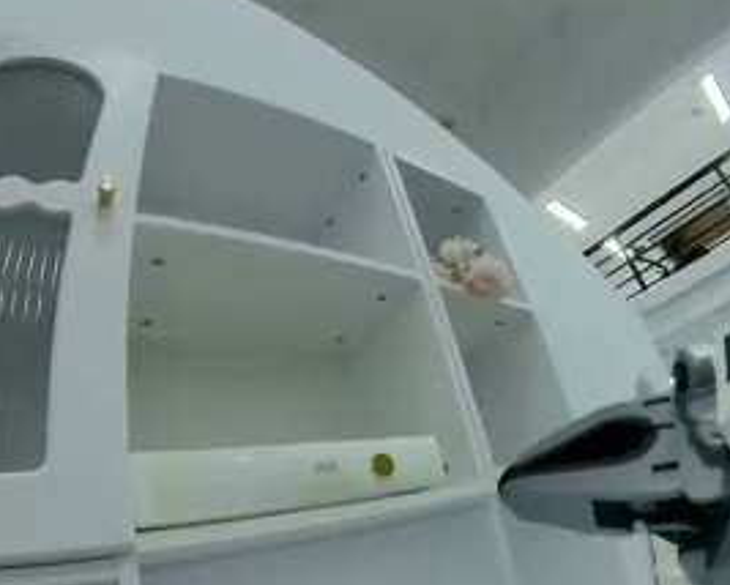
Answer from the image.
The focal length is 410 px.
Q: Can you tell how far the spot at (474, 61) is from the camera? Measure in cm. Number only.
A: 472.5
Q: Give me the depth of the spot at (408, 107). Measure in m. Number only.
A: 1.742
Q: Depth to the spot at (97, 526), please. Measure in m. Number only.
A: 0.228
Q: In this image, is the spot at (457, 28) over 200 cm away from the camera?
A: yes
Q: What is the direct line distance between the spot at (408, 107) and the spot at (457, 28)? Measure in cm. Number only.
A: 356.7
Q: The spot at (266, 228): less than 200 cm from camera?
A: yes
